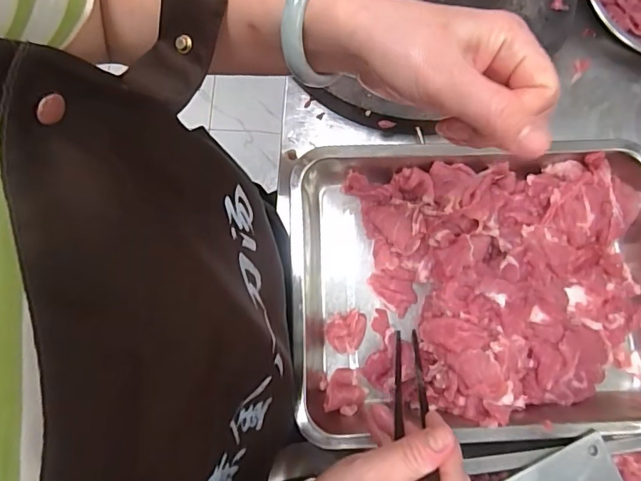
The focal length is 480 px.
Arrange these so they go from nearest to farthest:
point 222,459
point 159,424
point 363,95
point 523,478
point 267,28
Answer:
1. point 159,424
2. point 267,28
3. point 222,459
4. point 523,478
5. point 363,95

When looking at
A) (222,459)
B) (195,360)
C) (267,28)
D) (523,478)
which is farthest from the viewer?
(523,478)

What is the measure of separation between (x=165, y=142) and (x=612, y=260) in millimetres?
423

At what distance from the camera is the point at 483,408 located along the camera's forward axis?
0.42m

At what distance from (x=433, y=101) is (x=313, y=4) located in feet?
0.28

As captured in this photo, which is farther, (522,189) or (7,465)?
(522,189)

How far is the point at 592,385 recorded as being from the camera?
1.450ft

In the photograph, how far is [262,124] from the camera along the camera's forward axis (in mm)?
1318

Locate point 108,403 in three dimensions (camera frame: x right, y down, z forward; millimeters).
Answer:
(-69, 53, 167)

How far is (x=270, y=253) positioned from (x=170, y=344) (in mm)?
161

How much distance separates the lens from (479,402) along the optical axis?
421 millimetres

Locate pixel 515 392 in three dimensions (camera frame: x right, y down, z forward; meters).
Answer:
(0.166, 0.128, 0.408)

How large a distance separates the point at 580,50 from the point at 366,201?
0.29 meters

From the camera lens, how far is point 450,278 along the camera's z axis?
43.0 cm

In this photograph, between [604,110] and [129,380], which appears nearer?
[129,380]

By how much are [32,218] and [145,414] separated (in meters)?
0.08

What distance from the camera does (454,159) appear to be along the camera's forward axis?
0.44 meters

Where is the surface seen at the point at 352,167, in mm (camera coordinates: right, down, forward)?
(32, -72, 464)

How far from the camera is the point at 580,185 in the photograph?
432mm

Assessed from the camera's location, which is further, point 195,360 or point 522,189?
point 522,189

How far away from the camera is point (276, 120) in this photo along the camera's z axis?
1309 millimetres

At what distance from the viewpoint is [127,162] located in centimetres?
20.6

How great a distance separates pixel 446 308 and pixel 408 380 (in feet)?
0.25
